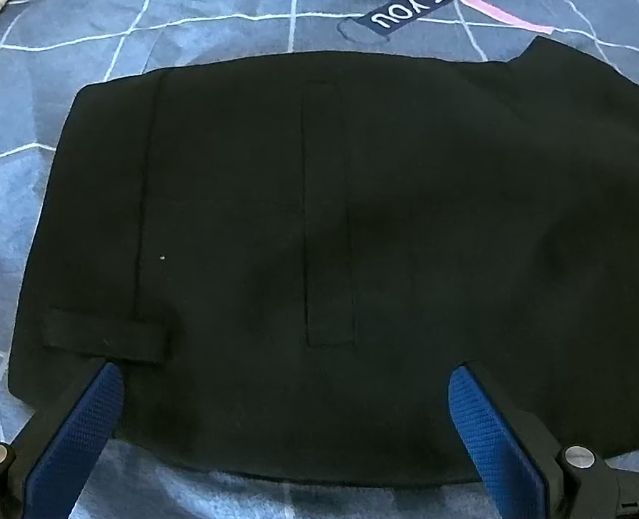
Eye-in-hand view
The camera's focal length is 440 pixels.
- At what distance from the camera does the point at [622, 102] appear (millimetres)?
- ~217mm
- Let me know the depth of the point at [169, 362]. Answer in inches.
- ~5.6in
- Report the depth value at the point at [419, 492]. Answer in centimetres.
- ~13.3cm
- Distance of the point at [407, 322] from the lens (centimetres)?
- ~15.3cm
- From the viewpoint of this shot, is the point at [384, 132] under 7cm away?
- No
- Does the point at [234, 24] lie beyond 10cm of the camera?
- Yes
